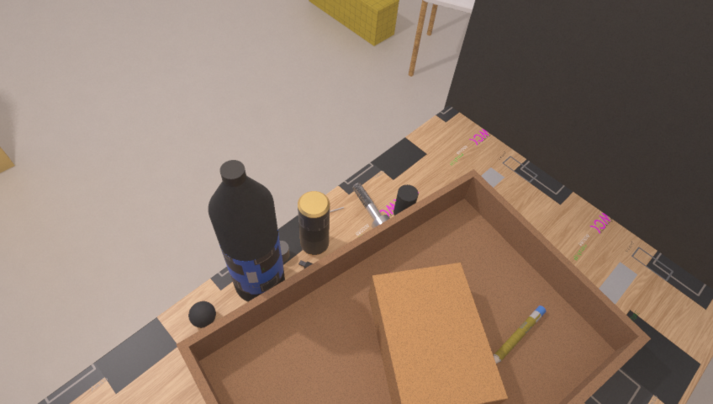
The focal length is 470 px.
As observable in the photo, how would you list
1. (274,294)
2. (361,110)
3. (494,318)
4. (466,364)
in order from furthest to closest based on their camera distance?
(361,110), (494,318), (274,294), (466,364)

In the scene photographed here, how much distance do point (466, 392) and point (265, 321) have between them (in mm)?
337

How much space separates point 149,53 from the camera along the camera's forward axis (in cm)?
248.2

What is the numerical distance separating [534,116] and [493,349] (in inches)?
18.46

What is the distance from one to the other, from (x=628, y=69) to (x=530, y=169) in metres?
0.297

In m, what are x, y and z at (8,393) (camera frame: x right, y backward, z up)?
(-1.111, -1.514, -0.611)

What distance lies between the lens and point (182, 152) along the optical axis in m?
2.116

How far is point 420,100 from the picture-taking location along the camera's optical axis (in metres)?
2.401

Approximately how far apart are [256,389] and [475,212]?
0.519 meters

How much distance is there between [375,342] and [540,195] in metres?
0.469

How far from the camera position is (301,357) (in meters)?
0.759

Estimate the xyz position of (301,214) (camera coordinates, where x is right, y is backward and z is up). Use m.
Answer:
(-0.089, -0.767, -0.020)

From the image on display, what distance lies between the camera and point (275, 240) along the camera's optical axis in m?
0.693

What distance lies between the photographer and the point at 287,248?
2.760ft

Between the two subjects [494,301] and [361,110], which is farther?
[361,110]

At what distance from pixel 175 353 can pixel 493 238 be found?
1.962 feet

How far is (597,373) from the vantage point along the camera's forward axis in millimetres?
718

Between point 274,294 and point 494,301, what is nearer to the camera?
point 274,294

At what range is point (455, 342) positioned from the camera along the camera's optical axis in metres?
0.706

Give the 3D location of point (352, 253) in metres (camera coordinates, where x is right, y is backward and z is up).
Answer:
(-0.006, -0.811, -0.089)

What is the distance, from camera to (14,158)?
2.043m

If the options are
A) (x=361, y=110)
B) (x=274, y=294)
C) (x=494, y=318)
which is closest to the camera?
(x=274, y=294)

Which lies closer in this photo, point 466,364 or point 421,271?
point 466,364
